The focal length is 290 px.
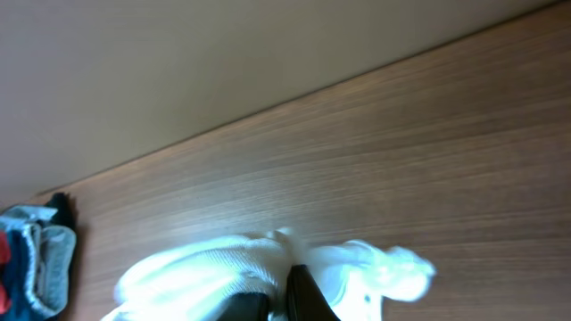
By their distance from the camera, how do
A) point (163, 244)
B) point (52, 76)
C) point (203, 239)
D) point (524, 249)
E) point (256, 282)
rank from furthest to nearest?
point (163, 244) > point (203, 239) > point (52, 76) > point (524, 249) > point (256, 282)

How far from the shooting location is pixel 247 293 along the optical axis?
0.213 ft

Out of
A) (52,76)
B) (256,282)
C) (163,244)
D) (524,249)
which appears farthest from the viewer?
(163,244)

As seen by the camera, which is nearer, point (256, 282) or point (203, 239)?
point (256, 282)

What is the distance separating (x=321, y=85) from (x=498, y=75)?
22.1 cm

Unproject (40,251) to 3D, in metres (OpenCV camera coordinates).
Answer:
(-0.500, 0.189, 0.591)

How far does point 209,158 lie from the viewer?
52.0 cm

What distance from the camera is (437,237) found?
1.068ft

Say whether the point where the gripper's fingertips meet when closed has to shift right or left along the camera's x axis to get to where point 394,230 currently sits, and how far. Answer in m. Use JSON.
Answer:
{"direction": "right", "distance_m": 0.135}

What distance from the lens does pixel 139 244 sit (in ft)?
1.792

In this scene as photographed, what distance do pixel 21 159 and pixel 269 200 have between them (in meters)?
0.513

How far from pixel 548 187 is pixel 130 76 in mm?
495

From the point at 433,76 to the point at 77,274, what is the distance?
2.505ft

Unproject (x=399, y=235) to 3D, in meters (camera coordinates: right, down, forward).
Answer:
(0.139, 0.091, 0.344)

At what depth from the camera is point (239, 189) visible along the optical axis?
1.546ft

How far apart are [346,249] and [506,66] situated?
291 mm

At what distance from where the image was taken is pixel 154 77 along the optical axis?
0.381 m

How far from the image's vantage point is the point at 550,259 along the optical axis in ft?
0.910

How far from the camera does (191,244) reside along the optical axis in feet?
1.597

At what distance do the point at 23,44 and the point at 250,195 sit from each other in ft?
1.075

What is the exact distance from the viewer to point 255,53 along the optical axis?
36.0 cm

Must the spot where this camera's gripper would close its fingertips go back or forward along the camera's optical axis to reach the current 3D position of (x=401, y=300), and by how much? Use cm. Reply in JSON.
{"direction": "forward", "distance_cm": 23.1}

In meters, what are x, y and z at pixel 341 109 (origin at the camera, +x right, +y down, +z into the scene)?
(0.086, -0.074, 0.425)

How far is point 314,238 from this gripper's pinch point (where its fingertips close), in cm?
30.8

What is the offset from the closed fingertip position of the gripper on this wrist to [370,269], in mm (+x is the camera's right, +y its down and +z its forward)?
(105, 97, 250)

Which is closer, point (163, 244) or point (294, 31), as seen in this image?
point (294, 31)

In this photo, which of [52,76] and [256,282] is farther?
[52,76]
